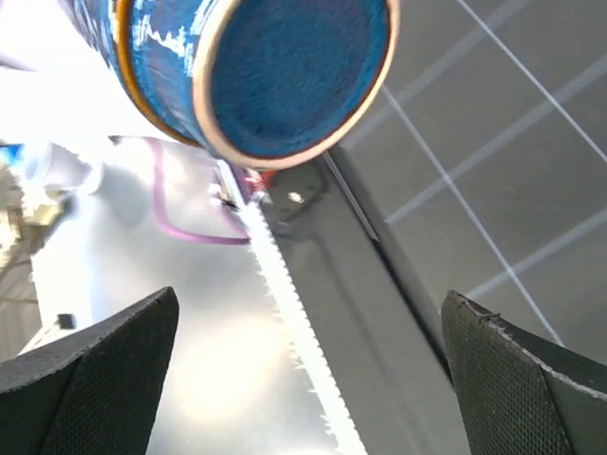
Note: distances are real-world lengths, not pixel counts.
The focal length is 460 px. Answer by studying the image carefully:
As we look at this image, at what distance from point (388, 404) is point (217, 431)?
0.224 metres

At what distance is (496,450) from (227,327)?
47.5 centimetres

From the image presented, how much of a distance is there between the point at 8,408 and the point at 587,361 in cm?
10.3

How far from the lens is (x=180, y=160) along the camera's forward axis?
2.192ft

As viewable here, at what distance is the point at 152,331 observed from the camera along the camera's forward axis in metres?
0.125

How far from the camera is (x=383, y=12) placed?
0.313ft

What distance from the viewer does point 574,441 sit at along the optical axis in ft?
0.231

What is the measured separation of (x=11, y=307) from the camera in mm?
2748

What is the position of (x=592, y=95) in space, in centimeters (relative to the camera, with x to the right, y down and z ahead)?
(23.6, -10.8, 36.7)

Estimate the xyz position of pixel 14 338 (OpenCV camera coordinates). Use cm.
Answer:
(-166.9, 64.5, 264.5)

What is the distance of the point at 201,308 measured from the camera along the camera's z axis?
22.95 inches

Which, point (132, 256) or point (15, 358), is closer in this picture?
point (15, 358)

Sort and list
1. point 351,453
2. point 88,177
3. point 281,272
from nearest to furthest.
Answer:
point 351,453 < point 281,272 < point 88,177

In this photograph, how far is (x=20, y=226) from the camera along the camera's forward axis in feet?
6.673

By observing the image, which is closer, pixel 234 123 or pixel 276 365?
pixel 234 123

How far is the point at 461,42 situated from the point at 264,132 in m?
0.415

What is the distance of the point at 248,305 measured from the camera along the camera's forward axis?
0.537 meters

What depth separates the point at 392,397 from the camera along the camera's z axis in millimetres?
414

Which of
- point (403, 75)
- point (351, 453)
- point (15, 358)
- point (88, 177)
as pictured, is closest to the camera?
point (15, 358)

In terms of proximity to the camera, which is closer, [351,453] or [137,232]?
[351,453]

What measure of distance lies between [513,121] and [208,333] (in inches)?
16.26

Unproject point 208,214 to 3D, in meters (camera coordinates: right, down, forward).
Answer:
(-0.126, -0.017, 0.611)

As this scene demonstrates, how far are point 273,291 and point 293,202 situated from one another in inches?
4.05
